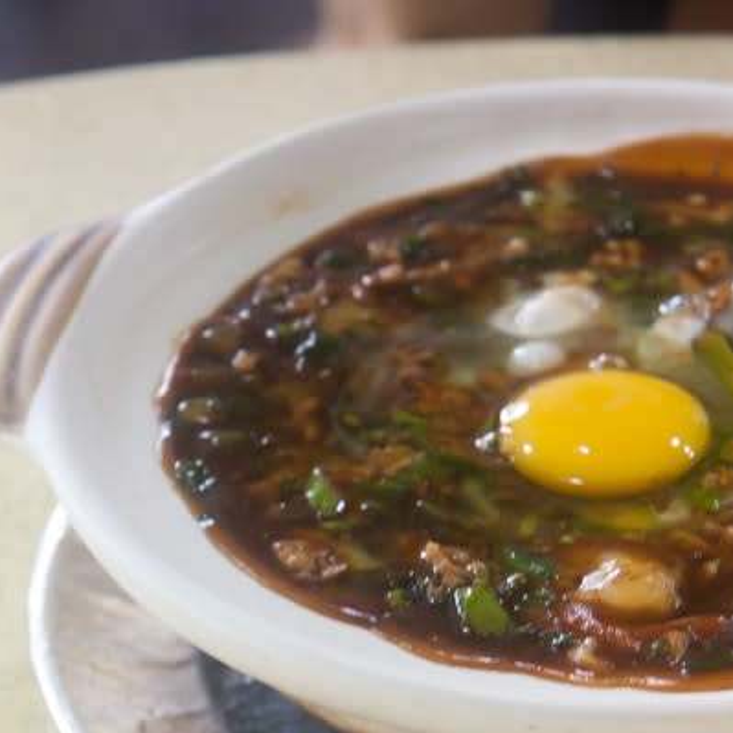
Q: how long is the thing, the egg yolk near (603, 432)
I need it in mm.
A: 37 millimetres
